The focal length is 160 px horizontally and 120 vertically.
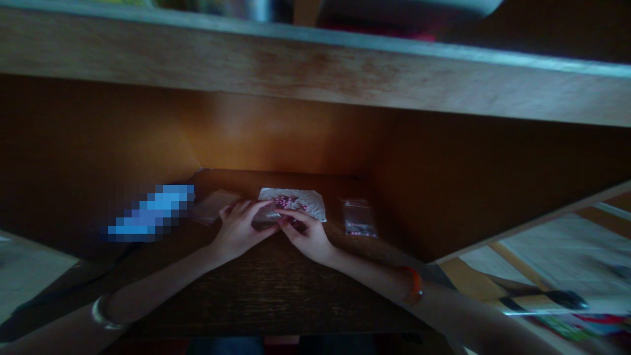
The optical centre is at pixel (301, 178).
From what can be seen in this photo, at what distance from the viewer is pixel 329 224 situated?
36.3 cm

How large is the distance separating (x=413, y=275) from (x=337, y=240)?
13.1 centimetres

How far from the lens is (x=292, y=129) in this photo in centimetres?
44.9

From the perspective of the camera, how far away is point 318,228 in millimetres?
258

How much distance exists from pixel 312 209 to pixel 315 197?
0.06 m

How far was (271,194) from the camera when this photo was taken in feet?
1.42

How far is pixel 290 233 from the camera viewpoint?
0.844 feet

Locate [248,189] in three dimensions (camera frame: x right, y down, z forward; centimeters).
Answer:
(-15.0, 4.3, 44.5)

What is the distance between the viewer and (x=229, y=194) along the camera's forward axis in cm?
39.3

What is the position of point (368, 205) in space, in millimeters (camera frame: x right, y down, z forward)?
(167, 90, 393)

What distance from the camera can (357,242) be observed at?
32.1cm

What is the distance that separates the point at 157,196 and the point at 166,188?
27 mm

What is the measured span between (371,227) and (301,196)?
192mm

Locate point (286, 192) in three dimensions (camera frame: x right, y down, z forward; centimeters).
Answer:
(-4.3, 5.2, 44.4)

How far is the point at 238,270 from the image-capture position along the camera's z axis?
0.25m

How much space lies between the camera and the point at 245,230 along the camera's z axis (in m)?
0.25
